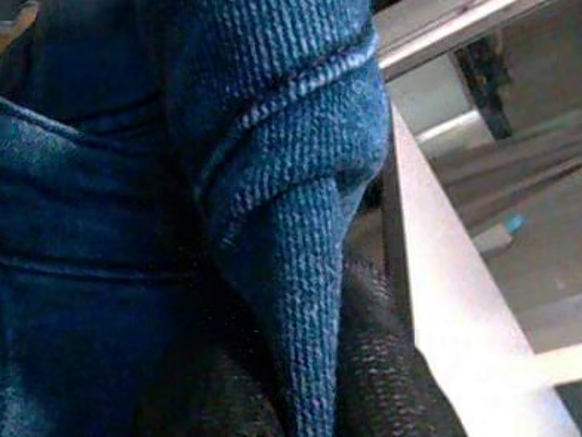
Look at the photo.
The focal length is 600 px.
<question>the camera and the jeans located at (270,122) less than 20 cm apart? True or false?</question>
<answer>true</answer>
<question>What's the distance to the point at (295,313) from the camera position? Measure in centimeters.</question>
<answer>About 6.3 cm.</answer>
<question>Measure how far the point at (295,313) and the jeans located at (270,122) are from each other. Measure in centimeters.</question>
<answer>Close to 2.2 cm.</answer>
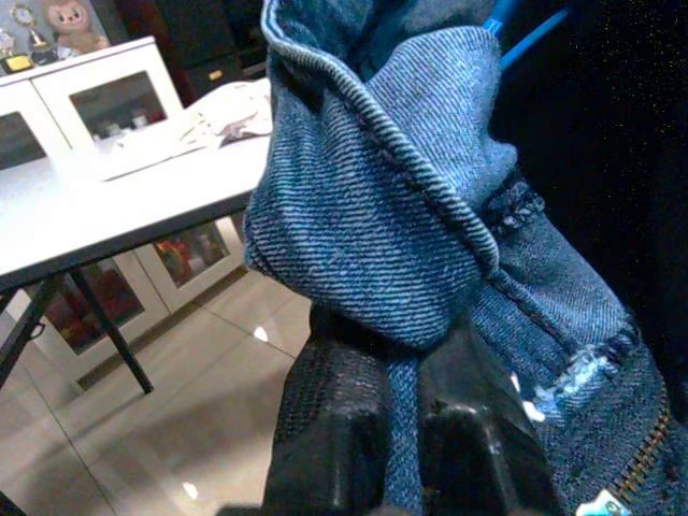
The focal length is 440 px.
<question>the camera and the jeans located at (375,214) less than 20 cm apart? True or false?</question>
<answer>true</answer>
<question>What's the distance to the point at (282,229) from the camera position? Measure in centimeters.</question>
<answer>About 6.7 cm.</answer>
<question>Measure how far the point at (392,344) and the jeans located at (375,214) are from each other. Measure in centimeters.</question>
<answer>Close to 2.1 cm.</answer>
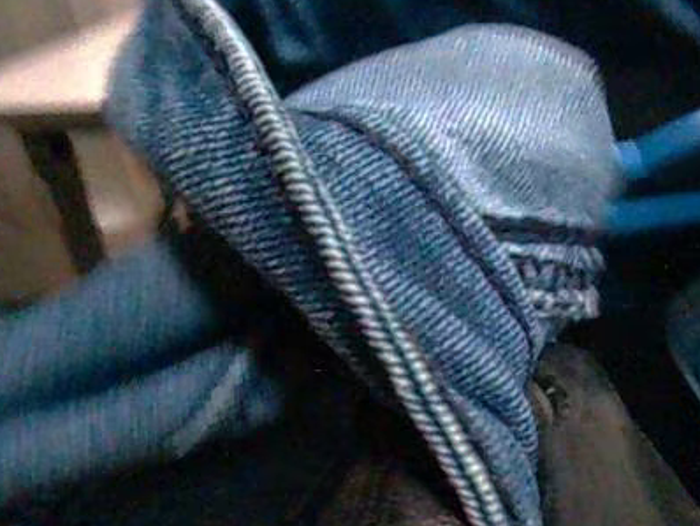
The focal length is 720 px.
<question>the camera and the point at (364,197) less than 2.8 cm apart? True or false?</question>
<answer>false</answer>
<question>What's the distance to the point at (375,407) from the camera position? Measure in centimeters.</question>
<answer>About 6.6 cm.</answer>
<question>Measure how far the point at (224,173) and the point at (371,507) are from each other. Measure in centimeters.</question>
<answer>Close to 3.2 cm.</answer>
